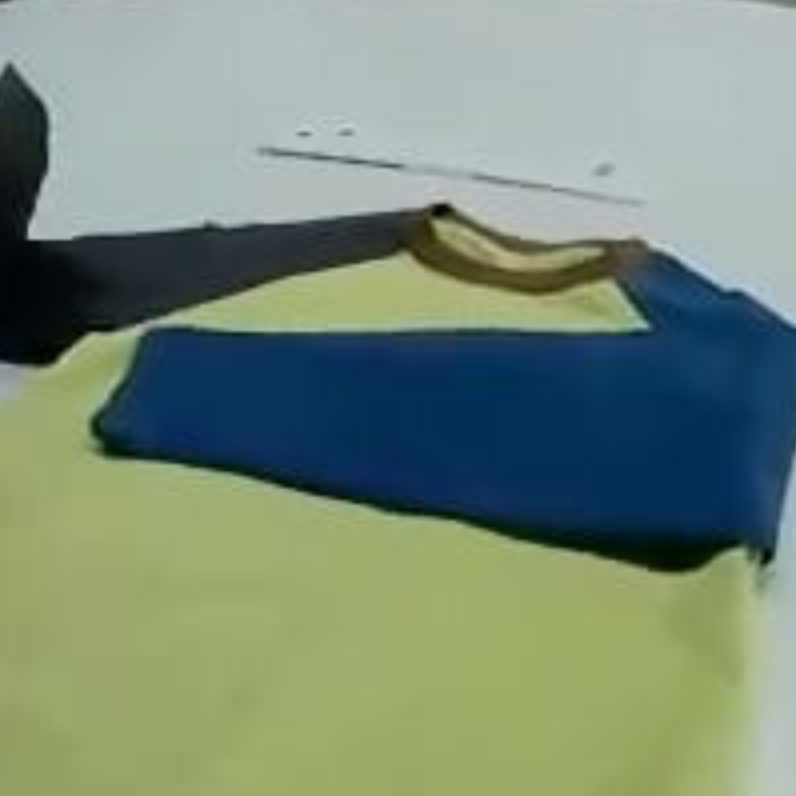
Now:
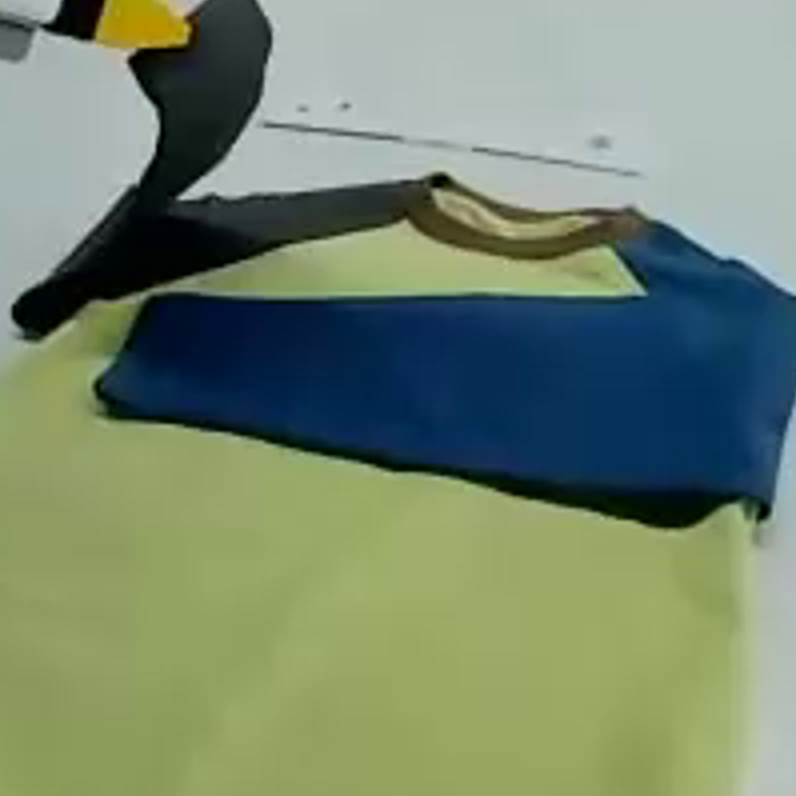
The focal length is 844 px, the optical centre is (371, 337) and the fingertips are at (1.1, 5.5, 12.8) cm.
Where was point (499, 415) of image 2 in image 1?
[499, 457]
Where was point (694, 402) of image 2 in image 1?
[696, 442]
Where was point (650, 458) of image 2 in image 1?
[651, 501]
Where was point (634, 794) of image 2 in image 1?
out of view
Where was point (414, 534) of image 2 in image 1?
[412, 578]
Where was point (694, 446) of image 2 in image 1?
[696, 488]
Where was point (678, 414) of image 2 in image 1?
[680, 455]
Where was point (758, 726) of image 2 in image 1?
[758, 778]
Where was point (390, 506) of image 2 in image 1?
[388, 549]
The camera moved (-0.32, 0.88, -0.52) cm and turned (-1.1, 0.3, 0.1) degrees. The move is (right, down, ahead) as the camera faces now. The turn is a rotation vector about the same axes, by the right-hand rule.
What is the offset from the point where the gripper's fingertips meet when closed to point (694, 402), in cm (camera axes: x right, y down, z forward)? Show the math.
Match in image 1: (696, 442)
Lens distortion: too large to triangulate
Depth ≈ 32.1 cm
Right of the camera ≈ 12.9 cm
Down from the camera ≈ 2.6 cm
From the fingertips = (right, down, depth) - fingertips = (12.9, 2.6, 32.1) - (1.1, 5.5, 12.8) = (11.8, -2.9, 19.3) cm
If I closed now, would that point be between the fingertips? no
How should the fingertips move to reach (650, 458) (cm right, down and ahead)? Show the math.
Match in image 1: (651, 501)
Lens distortion: too large to triangulate
Depth ≈ 29.9 cm
Right of the camera ≈ 10.3 cm
Down from the camera ≈ 4.5 cm
From the fingertips = (right, down, depth) - fingertips = (10.3, 4.5, 29.9) - (1.1, 5.5, 12.8) = (9.2, -1.0, 17.1) cm
If I closed now, would that point be between the fingertips? no
